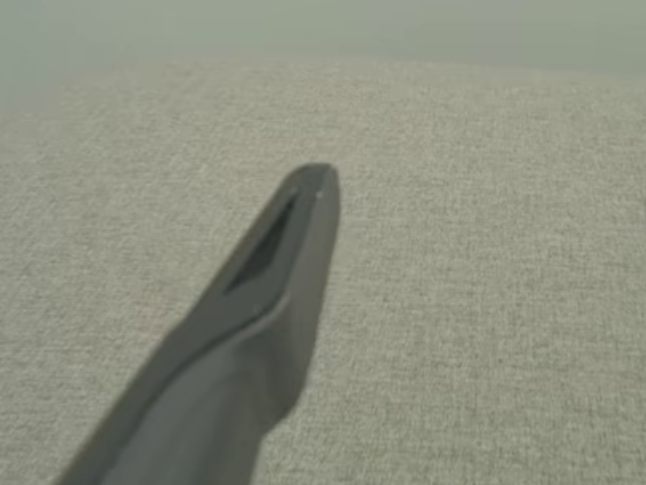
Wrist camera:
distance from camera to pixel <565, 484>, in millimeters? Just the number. 219
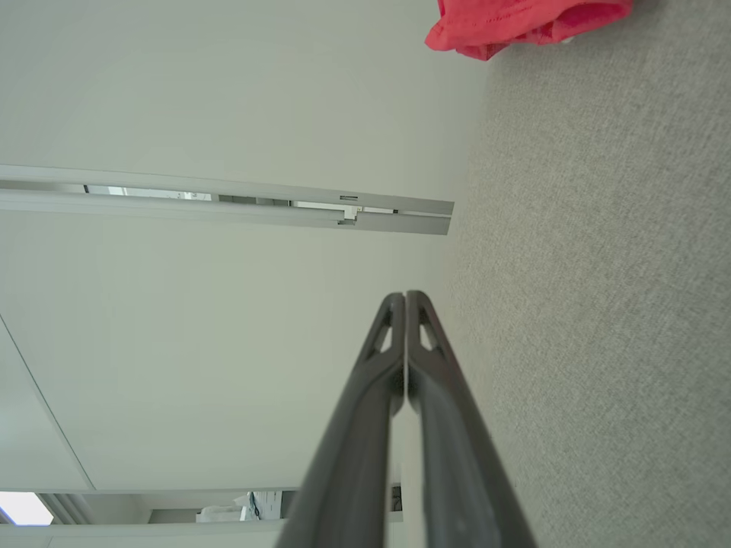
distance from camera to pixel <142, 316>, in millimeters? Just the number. 890
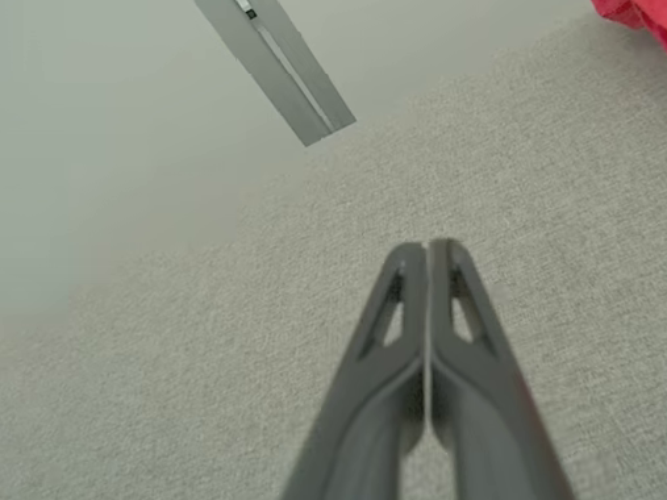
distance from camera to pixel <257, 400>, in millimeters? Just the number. 297
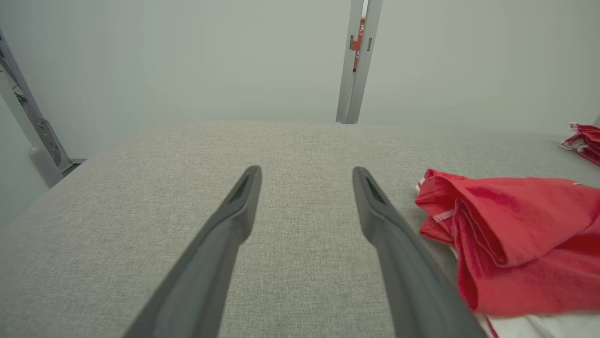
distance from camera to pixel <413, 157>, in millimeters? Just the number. 344
